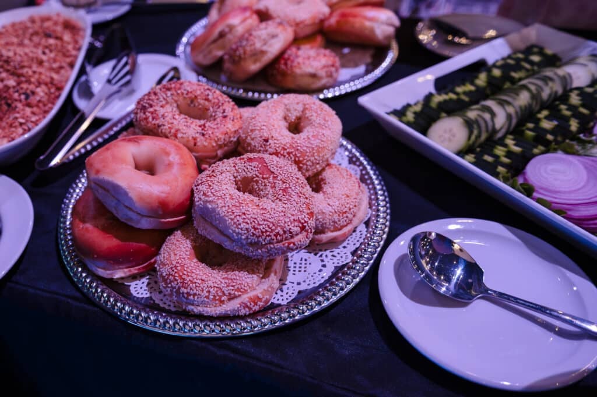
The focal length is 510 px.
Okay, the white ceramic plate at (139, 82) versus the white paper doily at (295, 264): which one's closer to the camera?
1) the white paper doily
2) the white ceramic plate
1
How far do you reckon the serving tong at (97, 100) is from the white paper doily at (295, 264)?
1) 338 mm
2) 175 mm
1
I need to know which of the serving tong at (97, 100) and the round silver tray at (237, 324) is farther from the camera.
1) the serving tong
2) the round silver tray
1
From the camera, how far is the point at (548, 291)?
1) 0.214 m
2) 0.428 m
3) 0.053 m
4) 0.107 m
2
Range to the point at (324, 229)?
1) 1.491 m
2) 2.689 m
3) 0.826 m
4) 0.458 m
4
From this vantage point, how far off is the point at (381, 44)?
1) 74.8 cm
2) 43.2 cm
1
